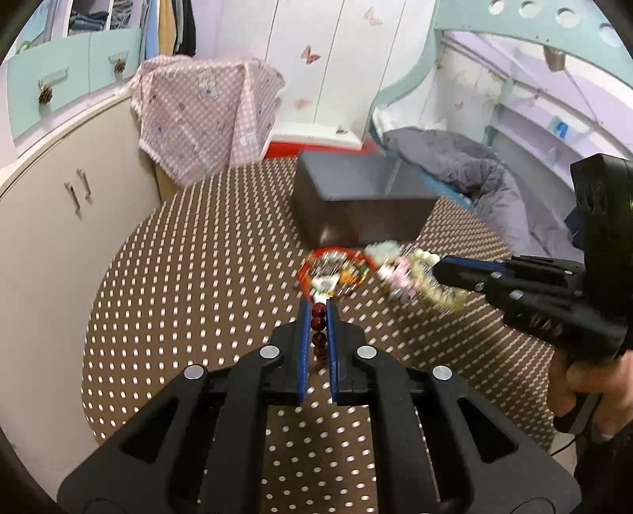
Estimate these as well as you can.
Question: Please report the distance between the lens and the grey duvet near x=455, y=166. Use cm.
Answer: 107.8 centimetres.

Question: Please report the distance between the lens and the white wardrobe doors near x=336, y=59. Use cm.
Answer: 123.7 centimetres.

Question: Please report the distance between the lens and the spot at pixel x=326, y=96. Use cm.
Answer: 142.0 centimetres.

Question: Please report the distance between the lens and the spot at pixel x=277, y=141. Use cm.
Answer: 131.2 centimetres.

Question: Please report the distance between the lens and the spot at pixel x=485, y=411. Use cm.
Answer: 4.1 centimetres.

